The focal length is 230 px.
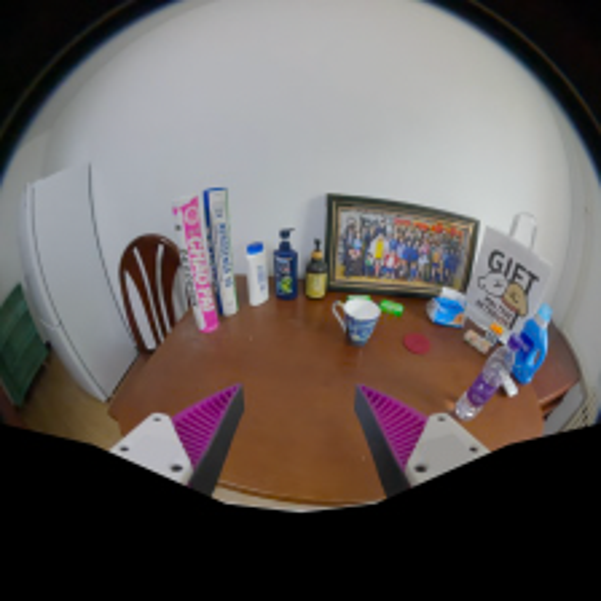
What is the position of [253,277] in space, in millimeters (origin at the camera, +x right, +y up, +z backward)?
(-152, 68, -725)

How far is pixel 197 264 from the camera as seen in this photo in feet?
1.77

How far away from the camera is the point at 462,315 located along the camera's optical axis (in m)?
0.66

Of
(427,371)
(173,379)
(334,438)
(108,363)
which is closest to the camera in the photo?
(334,438)

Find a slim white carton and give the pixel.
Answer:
(221, 248)

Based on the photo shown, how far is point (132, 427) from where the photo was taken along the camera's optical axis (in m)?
0.35

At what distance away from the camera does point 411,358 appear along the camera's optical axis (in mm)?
577

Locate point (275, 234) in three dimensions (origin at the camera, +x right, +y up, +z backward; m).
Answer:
(-0.101, 0.242, -0.855)

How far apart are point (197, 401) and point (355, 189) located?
0.81 metres

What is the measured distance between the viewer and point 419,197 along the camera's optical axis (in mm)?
738

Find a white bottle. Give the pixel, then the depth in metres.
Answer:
(256, 272), 0.717 metres

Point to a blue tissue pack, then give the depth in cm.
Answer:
(446, 309), 67.3 cm

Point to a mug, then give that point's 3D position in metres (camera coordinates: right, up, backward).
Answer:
(360,320), at (0.140, -0.051, -0.544)

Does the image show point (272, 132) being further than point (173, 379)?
Yes

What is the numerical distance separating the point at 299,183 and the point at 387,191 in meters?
0.32

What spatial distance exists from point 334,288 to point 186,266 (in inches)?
20.30

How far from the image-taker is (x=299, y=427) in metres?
0.41

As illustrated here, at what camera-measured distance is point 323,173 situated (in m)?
0.73

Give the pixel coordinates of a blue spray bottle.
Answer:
[529,350]

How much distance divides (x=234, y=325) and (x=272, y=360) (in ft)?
0.60

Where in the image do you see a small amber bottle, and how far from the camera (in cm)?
[315,269], 74.8 cm

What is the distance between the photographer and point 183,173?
2.408 ft

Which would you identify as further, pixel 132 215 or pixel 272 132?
pixel 132 215
